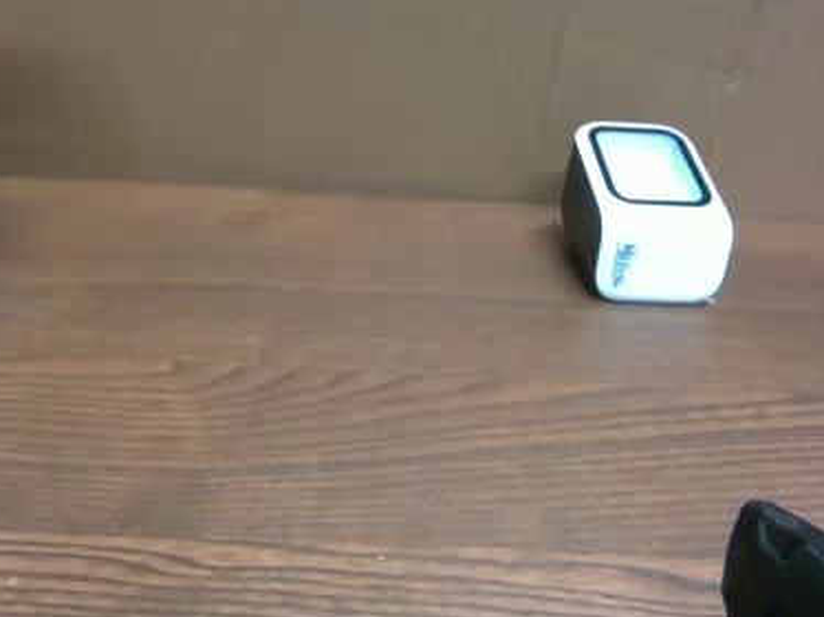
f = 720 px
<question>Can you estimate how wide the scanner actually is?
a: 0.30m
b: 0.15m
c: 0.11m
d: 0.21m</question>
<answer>c</answer>
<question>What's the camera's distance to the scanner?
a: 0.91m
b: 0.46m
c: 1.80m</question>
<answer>b</answer>
